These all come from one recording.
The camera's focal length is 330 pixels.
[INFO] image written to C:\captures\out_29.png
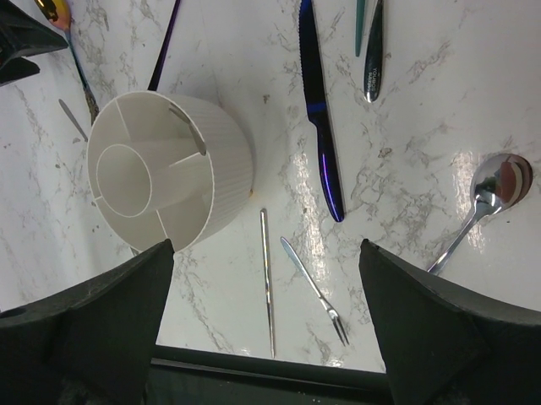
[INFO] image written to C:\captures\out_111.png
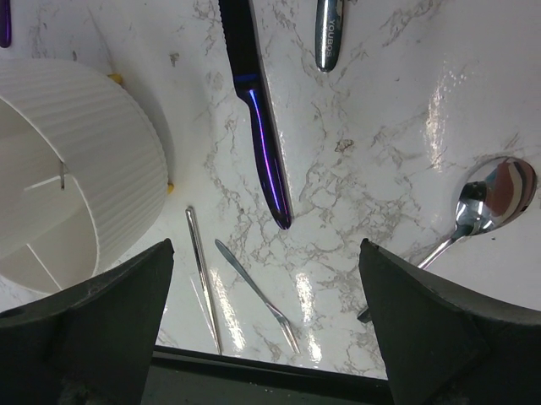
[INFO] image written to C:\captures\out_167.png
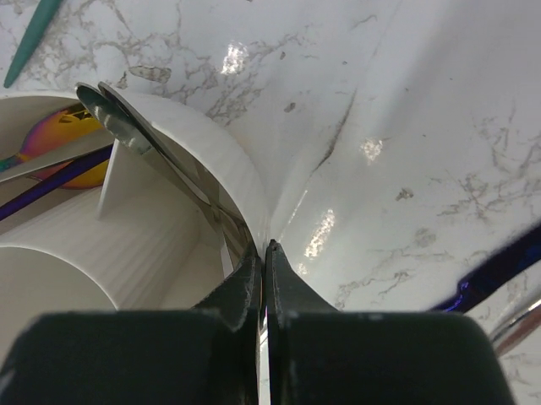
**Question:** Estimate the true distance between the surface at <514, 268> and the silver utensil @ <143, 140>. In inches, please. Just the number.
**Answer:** 8.6

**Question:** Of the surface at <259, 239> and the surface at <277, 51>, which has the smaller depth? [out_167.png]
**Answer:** surface at <259, 239>

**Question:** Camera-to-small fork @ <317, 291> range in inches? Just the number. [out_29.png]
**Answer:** 14.0

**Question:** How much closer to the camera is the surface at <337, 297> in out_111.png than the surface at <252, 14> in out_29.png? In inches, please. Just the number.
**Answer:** 1.8

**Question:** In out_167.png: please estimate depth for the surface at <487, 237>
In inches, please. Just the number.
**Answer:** 7.7

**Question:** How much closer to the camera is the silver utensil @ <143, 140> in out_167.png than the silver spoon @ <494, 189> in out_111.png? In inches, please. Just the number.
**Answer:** 2.8

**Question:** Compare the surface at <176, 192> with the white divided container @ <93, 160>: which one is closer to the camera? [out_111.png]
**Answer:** white divided container @ <93, 160>

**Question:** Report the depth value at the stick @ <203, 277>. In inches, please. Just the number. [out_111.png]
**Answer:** 12.2

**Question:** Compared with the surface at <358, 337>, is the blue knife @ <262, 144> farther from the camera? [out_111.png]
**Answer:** nope

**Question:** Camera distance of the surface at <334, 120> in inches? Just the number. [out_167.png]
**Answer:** 7.4

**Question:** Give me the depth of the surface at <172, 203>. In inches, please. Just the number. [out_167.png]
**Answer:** 6.7

